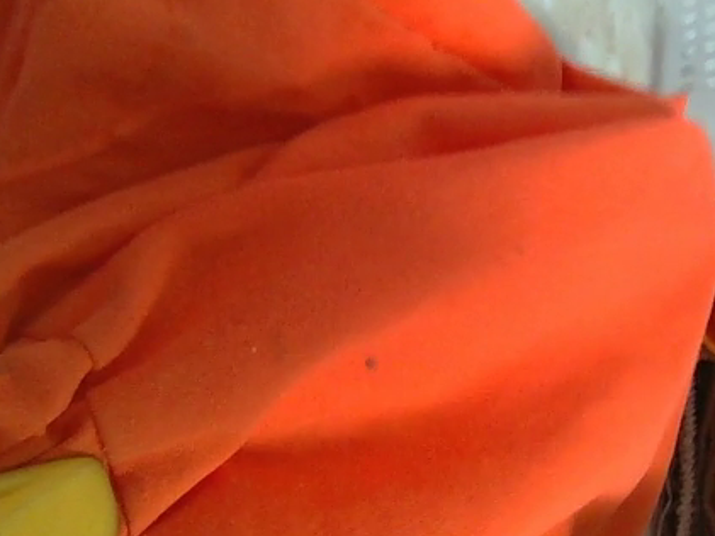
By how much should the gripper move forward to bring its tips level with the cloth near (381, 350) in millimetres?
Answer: Around 30 millimetres
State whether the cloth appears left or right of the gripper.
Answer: Left
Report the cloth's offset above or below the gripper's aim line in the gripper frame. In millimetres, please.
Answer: 4 millimetres up
